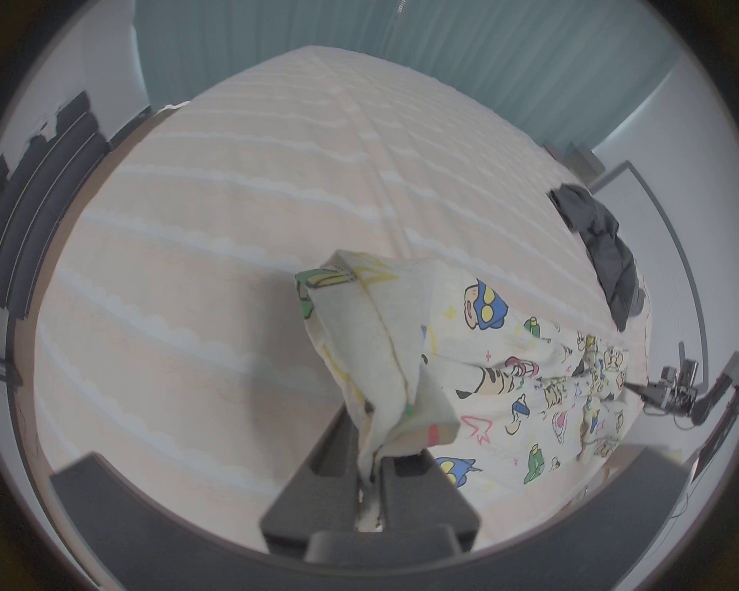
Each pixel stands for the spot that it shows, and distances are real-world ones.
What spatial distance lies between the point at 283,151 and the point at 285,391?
0.798 feet

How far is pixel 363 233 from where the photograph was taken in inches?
6.84

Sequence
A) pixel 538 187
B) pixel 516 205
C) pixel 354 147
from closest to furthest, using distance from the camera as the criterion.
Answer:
1. pixel 354 147
2. pixel 516 205
3. pixel 538 187

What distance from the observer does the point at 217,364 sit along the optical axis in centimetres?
10.9

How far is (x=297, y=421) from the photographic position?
11.2 cm

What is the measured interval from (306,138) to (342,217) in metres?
0.141

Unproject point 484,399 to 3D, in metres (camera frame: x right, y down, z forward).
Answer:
(0.091, 0.082, 0.133)

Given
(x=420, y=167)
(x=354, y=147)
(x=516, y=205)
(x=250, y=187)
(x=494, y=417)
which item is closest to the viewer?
(x=494, y=417)

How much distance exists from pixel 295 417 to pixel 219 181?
0.734 ft

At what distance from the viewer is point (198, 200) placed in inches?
5.60

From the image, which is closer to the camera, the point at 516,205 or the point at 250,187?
the point at 250,187

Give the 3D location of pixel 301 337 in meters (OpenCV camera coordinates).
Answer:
(-0.046, 0.029, 0.131)

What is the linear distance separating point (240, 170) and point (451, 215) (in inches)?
9.53

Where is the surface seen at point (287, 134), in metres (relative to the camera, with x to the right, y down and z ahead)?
(-0.104, -0.207, 0.200)

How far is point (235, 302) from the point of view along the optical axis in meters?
0.126

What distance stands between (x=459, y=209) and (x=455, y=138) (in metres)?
0.242

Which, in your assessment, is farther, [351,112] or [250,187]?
[351,112]

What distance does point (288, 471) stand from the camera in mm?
98

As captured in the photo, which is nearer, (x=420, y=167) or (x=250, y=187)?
(x=250, y=187)

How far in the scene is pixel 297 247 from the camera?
0.153 meters

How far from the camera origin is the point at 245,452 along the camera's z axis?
0.095 metres

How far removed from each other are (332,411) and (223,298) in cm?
11.0

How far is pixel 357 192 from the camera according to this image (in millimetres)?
189
